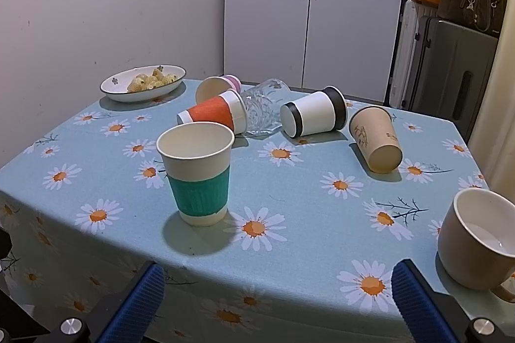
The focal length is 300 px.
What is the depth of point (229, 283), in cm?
26.2
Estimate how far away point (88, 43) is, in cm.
77.1
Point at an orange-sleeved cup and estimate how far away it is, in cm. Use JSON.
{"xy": [213, 112], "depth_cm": 41.8}
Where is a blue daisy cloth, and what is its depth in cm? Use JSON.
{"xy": [309, 211], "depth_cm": 34.2}
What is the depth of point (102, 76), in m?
0.886
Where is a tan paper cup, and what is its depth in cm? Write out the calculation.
Position in the image: (376, 138)
Edges: (358, 150), (395, 131)
Span in pixels = sqrt((395 - 358)^2 + (150 - 131)^2) = 42 px
True span: about 5.8 cm
Depth = focal length * true span / span in pixels = 300 * 5.8 / 42 = 41.4 cm
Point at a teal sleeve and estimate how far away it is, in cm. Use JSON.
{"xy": [201, 195], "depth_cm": 28.5}
